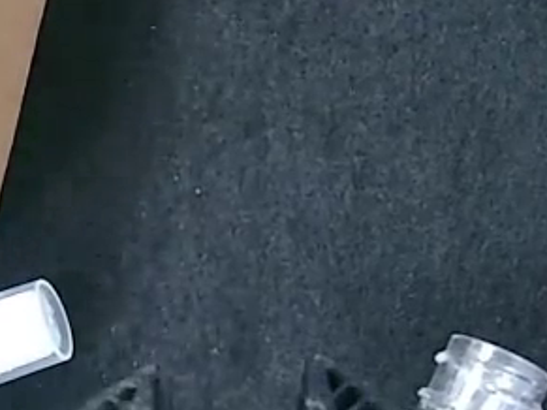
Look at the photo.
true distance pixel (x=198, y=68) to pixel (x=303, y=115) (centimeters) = 3.3
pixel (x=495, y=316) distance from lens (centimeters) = 20.7
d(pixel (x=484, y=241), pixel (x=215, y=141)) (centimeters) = 7.4
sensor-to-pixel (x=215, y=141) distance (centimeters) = 22.9
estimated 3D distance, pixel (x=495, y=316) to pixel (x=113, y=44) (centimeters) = 12.6
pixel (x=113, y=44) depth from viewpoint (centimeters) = 24.0
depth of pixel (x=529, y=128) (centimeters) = 21.4
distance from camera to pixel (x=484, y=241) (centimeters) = 21.0
